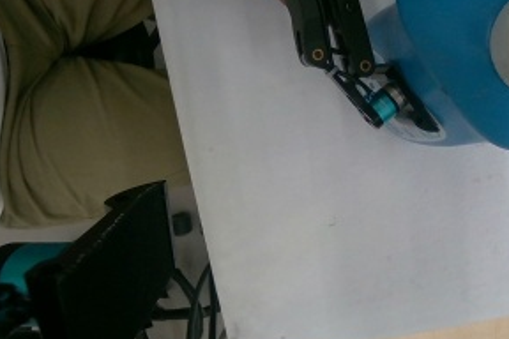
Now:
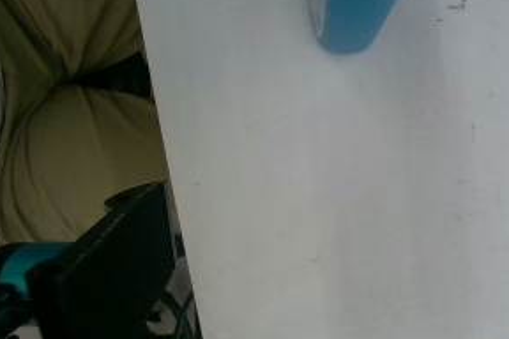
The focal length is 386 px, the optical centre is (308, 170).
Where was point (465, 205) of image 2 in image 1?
[483, 171]
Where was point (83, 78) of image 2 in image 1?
[87, 49]
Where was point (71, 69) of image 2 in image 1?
[74, 41]
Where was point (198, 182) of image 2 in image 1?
[213, 150]
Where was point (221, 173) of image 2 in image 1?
[236, 141]
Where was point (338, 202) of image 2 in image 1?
[355, 168]
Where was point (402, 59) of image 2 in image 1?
hidden
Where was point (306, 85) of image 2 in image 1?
hidden
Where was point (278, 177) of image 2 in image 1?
[294, 144]
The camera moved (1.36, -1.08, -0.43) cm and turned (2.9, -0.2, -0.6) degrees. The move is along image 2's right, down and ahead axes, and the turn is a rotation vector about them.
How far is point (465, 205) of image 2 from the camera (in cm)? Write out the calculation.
In image 1: (483, 171)
Lens distortion: small
With the camera's turn undone = (483, 171) rotated by (-2.9, 0.2, 0.6) degrees = (485, 192)
Parallax in x = 485 - 465 = 20 px
Pixels from centre = 485 - 308 = 177 px
Depth = (focal length · move right - pixels from centre · move ahead) / parallax = (386 · 1.36 - 177 · (-0.43)) / 20 = (524.96 - (-76.11)) / 20 = 601.07 / 20 = 30.1 cm
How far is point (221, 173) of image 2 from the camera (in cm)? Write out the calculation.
In image 1: (236, 141)
Lens distortion: small
With the camera's turn undone = (236, 141) rotated by (-2.9, 0.2, 0.6) degrees = (238, 160)
Parallax in x = 238 - 221 = 17 px
Pixels from centre = 238 - 308 = -70 px
Depth = (focal length · move right - pixels from centre · move ahead) / parallax = (386 · 1.36 - (-70) · (-0.43)) / 17 = (524.96 - 30.1) / 17 = 494.86 / 17 = 29.1 cm
